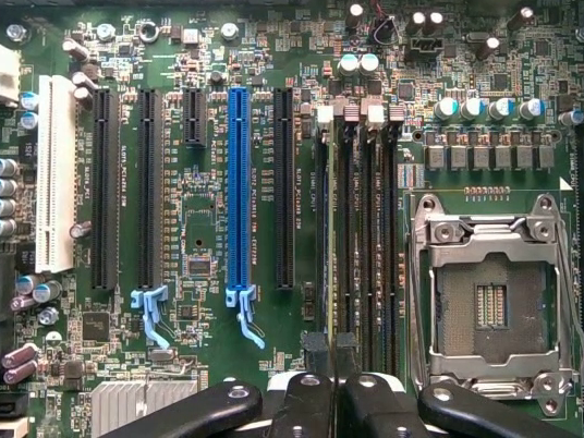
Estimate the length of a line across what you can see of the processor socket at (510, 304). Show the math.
Real size ≈ 7.7 cm
Edges: (408, 304), (570, 305)
Size in the image = √((570 − 408)² + (305 − 304)²) = 162 px
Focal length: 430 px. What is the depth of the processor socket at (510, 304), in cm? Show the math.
Distance from the camera = focal length × real size / size in the image = 430 × 7.7 / 162 = 20.4 cm
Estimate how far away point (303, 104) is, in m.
0.205
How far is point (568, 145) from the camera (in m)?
0.207
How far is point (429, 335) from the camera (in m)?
0.199
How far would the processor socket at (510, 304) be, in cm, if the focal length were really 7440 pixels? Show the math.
Distance from the camera = focal length × real size / size in the image = 7440 × 7.7 / 162 = 353.6 cm
